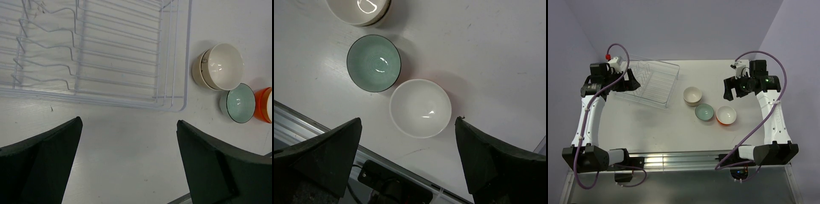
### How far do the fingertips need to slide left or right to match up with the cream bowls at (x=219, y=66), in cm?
right by 23.8

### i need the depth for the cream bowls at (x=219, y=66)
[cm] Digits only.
46.6

